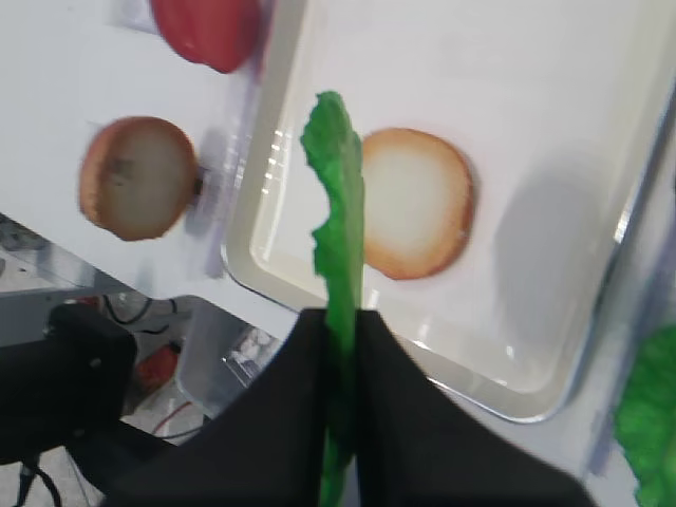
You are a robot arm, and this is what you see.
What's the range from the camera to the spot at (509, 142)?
32.2cm

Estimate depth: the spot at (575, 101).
30.5cm

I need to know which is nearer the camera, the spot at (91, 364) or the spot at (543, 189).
the spot at (543, 189)

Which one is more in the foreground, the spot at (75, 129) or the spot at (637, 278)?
the spot at (637, 278)

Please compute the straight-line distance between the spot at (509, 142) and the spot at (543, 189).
3.6cm

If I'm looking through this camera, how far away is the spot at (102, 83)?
48.6cm

